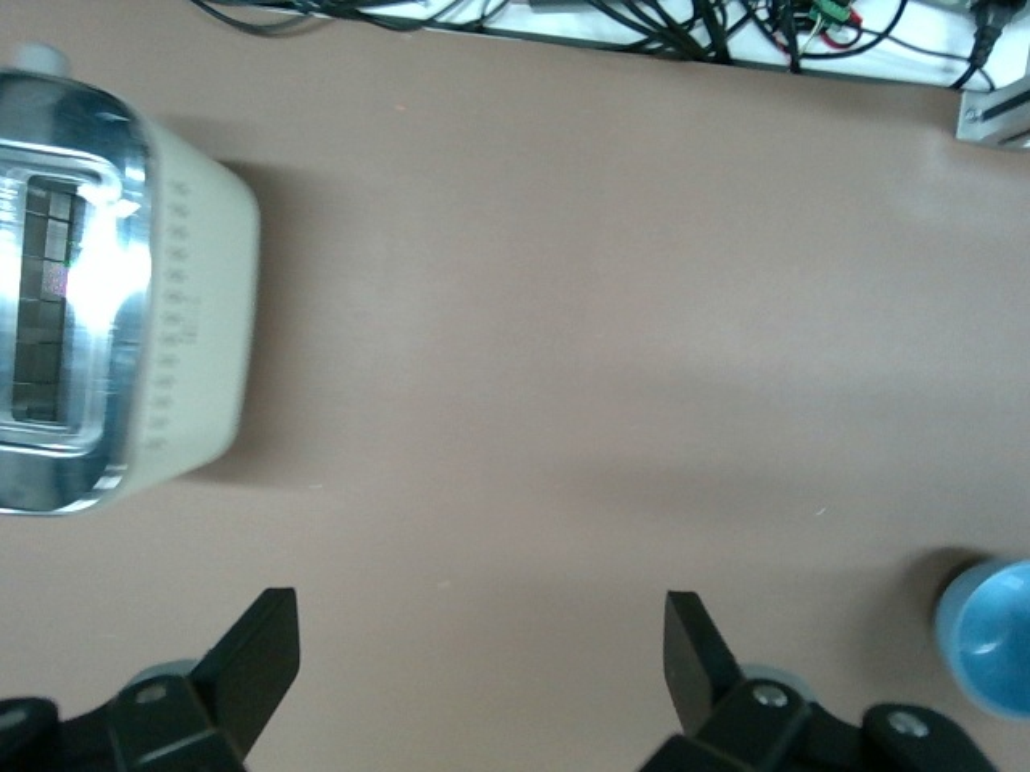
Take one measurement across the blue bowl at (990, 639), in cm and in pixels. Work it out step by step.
Actual size ≈ 11.9 cm
Edge pixels: (981, 562), (981, 706)
Size in pixels = 706 - 562 = 144 px
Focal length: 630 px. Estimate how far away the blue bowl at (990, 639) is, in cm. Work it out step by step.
Distance from the camera = focal length × actual size / size in pixels = 630 × 11.9 / 144 = 52.1 cm
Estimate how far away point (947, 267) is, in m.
0.539
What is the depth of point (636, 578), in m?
0.548
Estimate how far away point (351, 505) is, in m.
0.534
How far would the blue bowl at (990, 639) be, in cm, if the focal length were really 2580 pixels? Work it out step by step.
Distance from the camera = focal length × actual size / size in pixels = 2580 × 11.9 / 144 = 213.2 cm
